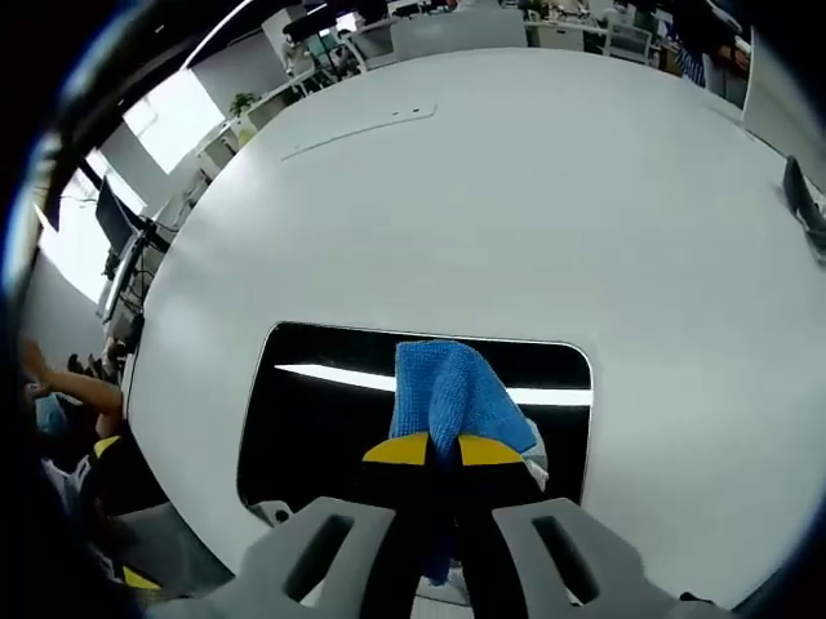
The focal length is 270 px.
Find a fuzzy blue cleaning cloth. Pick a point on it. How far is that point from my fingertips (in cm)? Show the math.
Where the fingertips would meet: pixel (449, 425), depth: about 12.8 cm
Fuzzy blue cleaning cloth: pixel (452, 396), depth: about 10.6 cm
Ahead = object depth - fingertip depth = 10.6 - 12.8 = -2.2 cm
Right of the fingertips: about -0.1 cm
Down from the fingertips: about -2.2 cm
Distance = sqrt(ahead^2 + right^2 + down^2) = sqrt((-2.2)^2 + (-0.1)^2 + (-2.2)^2) = 3.1 cm
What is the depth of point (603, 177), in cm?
18.1
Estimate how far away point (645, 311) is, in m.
0.128
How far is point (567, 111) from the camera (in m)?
0.239
